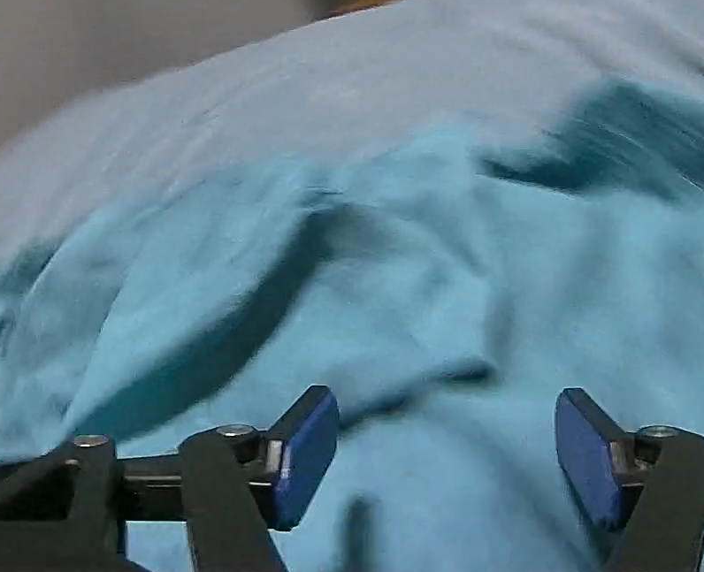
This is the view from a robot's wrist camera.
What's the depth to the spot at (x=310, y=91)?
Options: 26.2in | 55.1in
26.2in
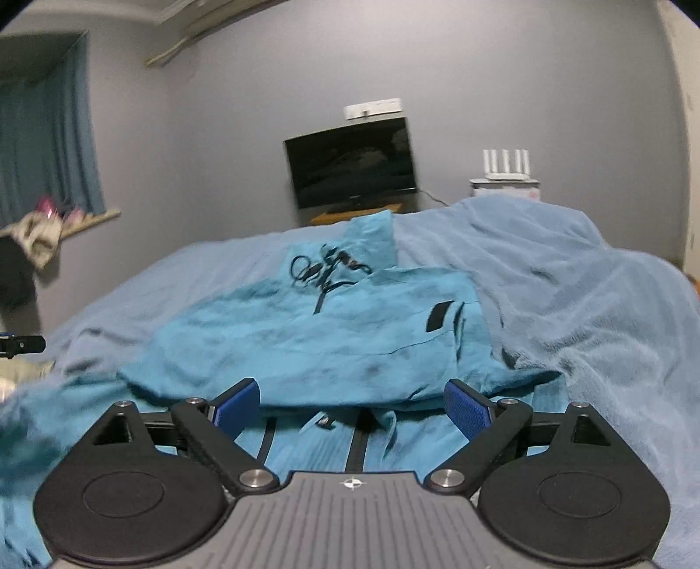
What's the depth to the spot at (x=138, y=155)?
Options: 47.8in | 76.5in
76.5in
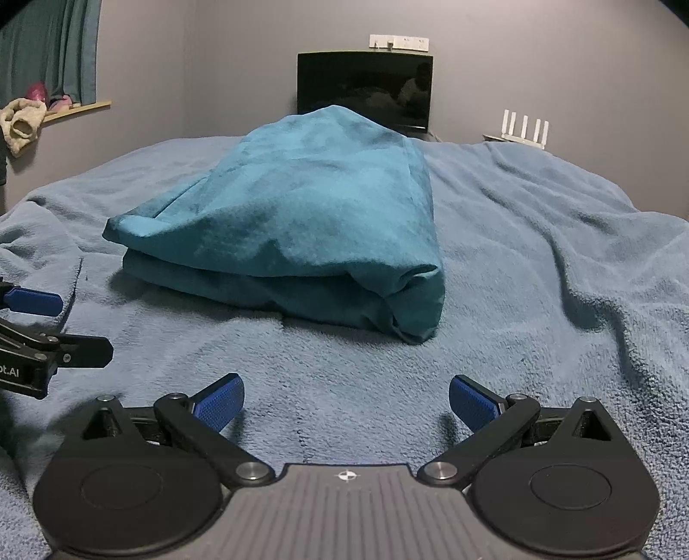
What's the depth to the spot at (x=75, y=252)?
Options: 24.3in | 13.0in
13.0in
